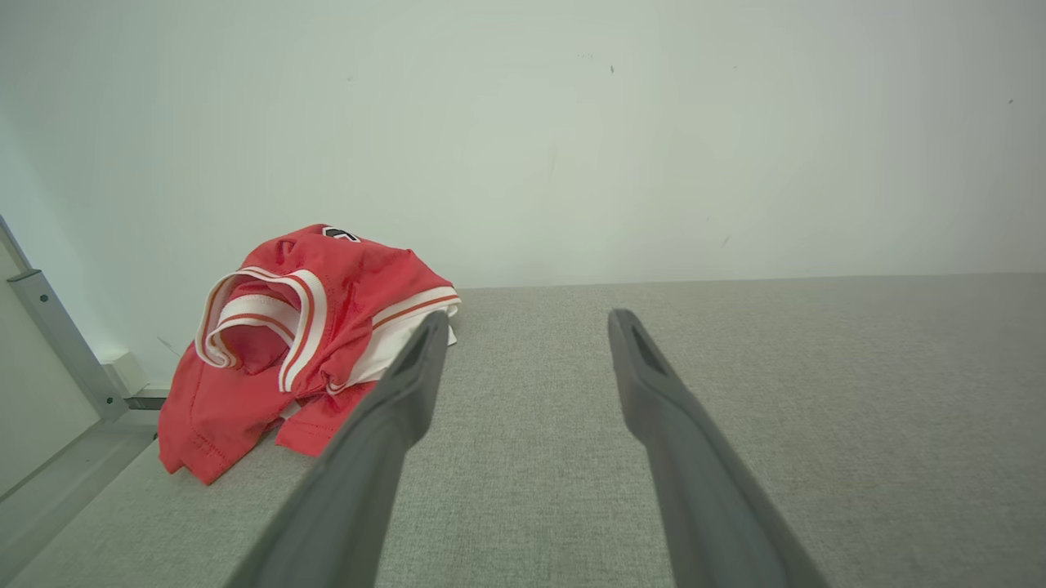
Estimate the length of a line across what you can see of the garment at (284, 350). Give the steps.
Physical size ≈ 22.6 cm
Edge pixels: (169, 471), (384, 246)
Size in pixels = sqrt((384 - 169)^2 + (471 - 246)^2) = 311 px
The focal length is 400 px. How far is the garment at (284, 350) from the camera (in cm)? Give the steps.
Distance = focal length * physical size / size in pixels = 400 * 22.6 / 311 = 29.1 cm
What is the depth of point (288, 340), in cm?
30.3
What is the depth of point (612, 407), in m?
0.29
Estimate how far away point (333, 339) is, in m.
0.30
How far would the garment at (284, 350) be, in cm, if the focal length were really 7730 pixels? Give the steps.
Distance = focal length * physical size / size in pixels = 7730 * 22.6 / 311 = 561.7 cm
